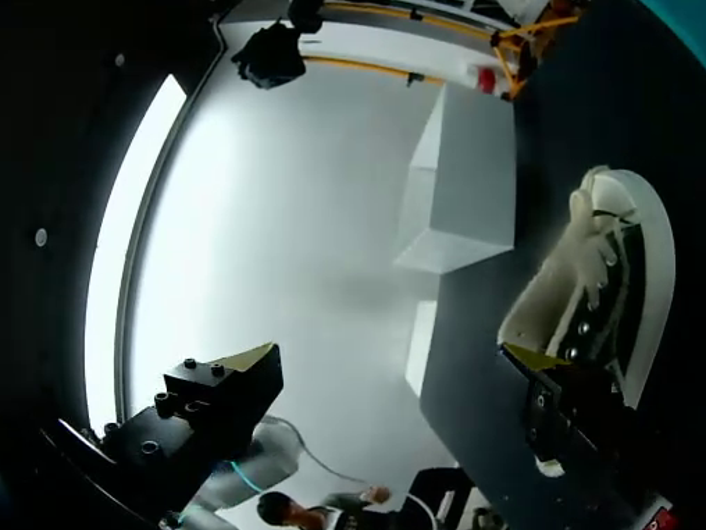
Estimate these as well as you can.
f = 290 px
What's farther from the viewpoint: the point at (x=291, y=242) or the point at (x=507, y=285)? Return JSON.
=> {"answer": "point at (x=291, y=242)"}
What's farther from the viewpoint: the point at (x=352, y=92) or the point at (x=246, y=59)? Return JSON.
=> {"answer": "point at (x=352, y=92)"}
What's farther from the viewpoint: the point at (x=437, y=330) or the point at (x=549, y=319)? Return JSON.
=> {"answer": "point at (x=437, y=330)"}
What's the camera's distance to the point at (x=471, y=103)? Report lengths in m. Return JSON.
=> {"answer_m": 0.431}
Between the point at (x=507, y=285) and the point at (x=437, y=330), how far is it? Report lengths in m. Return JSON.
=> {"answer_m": 0.350}
